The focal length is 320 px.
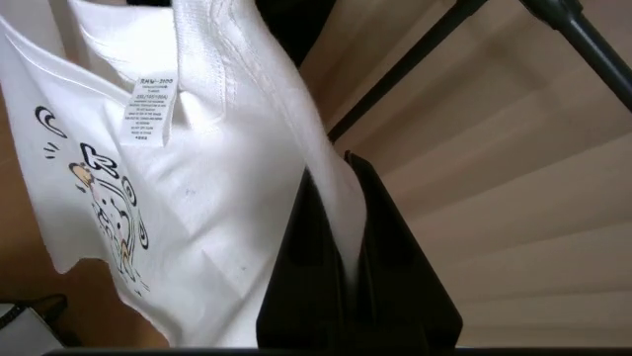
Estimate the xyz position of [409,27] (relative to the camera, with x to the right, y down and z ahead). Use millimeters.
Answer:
(174, -277, 579)

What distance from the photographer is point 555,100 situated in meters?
0.527

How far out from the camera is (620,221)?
58.7cm

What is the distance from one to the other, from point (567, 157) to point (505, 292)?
470 millimetres

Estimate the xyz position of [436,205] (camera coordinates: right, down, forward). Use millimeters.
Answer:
(317, 67, 824)

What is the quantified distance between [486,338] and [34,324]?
1283 millimetres

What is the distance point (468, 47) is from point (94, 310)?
1.181 metres

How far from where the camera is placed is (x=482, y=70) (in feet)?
1.863

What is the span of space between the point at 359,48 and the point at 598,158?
18.91 inches

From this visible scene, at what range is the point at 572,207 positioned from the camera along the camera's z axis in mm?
624

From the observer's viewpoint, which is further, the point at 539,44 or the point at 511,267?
the point at 511,267

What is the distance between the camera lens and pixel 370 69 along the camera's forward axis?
26.95 inches

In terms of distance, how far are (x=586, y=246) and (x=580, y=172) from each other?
192mm

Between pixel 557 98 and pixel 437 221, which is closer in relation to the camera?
pixel 557 98

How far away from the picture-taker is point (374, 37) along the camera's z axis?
2.088 feet

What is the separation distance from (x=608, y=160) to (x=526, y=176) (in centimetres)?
12.9

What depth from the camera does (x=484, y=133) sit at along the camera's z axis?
0.636m

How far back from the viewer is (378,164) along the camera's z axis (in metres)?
0.854

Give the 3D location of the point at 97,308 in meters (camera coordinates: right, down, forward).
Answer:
(-0.652, 0.387, 0.946)

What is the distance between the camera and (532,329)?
0.901 metres
